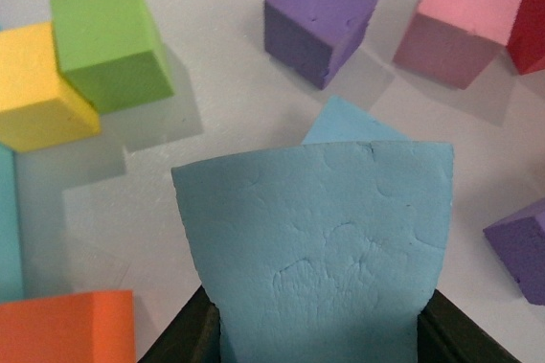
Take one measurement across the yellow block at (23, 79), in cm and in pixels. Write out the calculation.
Real size ≈ 8.2 cm
Endpoints: (12, 29), (40, 149)
Size in pixels = √((40 − 12)² + (149 − 29)²) = 123 px
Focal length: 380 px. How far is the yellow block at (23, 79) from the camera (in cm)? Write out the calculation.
Distance from the camera = focal length × real size / size in pixels = 380 × 8.2 / 123 = 25.3 cm
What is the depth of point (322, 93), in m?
0.31
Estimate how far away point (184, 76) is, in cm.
31.0
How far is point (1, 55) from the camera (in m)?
0.24
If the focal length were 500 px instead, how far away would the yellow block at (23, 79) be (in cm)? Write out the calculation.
Distance from the camera = focal length × real size / size in pixels = 500 × 8.2 / 123 = 33.3 cm
